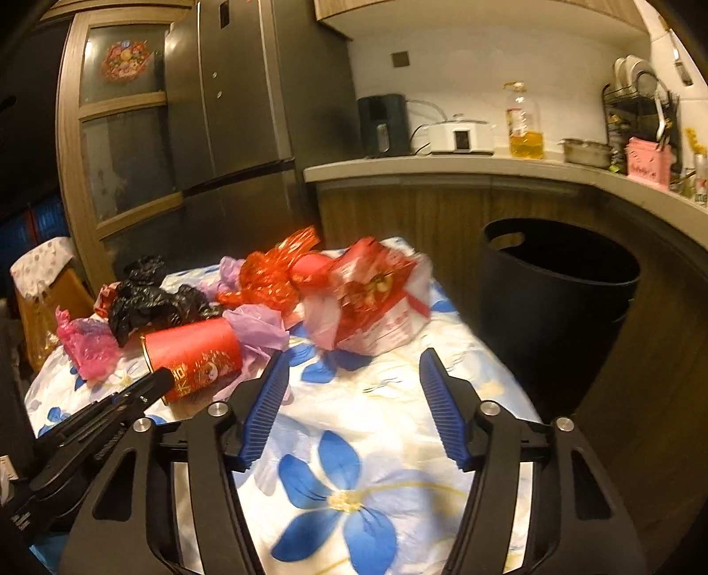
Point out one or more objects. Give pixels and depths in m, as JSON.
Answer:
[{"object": "curved counter", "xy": [531, 172], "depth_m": 0.602}]

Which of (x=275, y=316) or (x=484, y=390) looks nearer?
(x=484, y=390)

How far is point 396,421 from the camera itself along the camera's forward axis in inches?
7.03

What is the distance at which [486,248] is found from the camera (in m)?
0.271

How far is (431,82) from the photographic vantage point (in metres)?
1.001

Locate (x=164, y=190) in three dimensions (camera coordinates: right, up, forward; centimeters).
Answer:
(-98.1, 51.6, 111.5)

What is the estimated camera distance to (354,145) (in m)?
1.218

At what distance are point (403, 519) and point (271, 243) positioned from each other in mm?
992

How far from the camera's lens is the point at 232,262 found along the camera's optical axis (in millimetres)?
402

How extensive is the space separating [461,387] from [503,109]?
1.381 m

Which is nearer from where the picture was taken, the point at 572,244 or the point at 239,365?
the point at 239,365

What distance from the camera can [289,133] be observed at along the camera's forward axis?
817 millimetres

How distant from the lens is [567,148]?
75.0cm

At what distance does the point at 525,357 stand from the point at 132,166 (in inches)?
61.70

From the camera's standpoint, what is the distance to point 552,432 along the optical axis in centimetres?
6.0

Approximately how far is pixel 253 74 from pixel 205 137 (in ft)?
1.182

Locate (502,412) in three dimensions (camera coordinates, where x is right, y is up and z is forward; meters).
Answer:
(0.047, -0.039, 0.070)

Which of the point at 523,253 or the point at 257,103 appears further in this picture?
the point at 257,103
